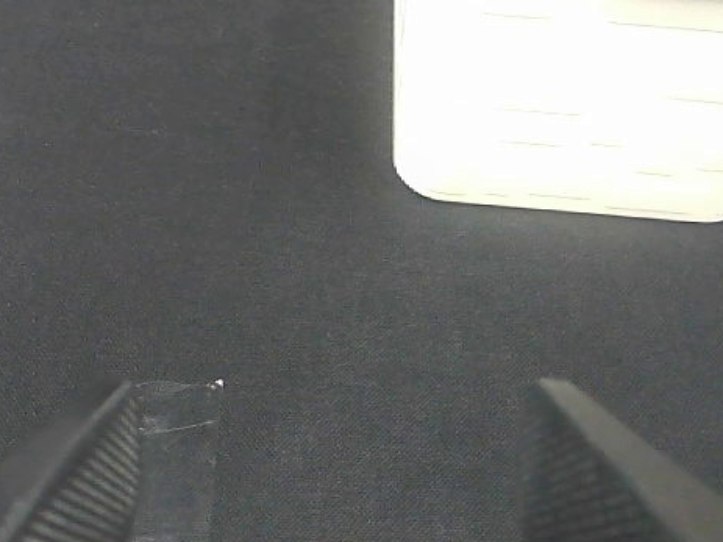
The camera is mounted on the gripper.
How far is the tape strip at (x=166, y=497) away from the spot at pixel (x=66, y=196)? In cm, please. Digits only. 20.0
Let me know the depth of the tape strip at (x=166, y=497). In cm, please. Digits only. 36.5
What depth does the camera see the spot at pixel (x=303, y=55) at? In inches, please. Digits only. 22.3
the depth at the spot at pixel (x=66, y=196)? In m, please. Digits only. 0.465
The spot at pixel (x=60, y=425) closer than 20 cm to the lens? Yep
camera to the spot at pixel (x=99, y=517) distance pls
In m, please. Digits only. 0.100
